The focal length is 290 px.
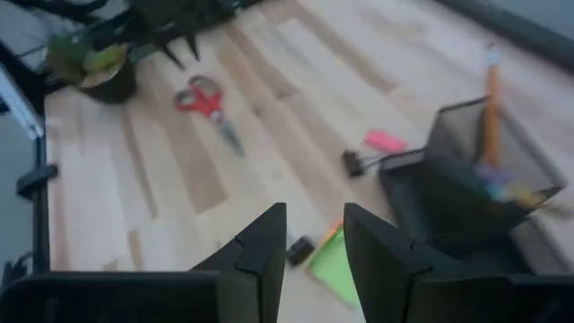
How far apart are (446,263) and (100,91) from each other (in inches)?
21.87

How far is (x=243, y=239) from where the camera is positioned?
0.243 feet

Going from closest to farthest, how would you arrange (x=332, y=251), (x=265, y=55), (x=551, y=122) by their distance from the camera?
(x=332, y=251)
(x=551, y=122)
(x=265, y=55)

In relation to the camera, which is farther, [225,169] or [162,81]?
[162,81]

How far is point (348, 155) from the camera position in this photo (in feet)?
1.24

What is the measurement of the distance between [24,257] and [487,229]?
1.742ft

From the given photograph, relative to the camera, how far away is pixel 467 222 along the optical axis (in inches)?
11.56

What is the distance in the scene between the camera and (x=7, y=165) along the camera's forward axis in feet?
1.55

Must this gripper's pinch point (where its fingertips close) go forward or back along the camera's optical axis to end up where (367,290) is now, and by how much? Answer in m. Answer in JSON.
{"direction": "back", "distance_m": 0.027}

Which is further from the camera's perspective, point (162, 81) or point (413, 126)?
point (162, 81)

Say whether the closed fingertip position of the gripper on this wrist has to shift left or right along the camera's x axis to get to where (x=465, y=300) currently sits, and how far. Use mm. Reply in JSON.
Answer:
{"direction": "right", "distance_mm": 16}

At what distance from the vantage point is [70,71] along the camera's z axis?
466mm

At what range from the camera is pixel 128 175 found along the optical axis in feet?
1.39

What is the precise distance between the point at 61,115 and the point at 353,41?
0.55 m

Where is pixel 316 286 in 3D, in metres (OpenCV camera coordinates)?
(0.029, 0.130, 0.301)

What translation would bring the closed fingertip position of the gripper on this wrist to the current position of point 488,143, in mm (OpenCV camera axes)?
(171, -36, 151)

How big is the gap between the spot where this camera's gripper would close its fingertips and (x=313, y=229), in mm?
235

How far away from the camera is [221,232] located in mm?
351

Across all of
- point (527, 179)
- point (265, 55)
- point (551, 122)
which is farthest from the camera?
point (265, 55)

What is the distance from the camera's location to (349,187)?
35.8 cm

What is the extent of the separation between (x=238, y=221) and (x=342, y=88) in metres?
0.26

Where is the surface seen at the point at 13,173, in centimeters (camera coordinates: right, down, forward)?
(-44.0, 1.9, 45.9)

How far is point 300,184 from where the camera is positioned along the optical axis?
0.37 m

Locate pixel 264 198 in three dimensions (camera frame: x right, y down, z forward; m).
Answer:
(-0.030, 0.046, 0.367)

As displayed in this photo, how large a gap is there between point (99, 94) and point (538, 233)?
0.63m

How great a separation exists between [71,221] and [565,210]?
23.64 inches
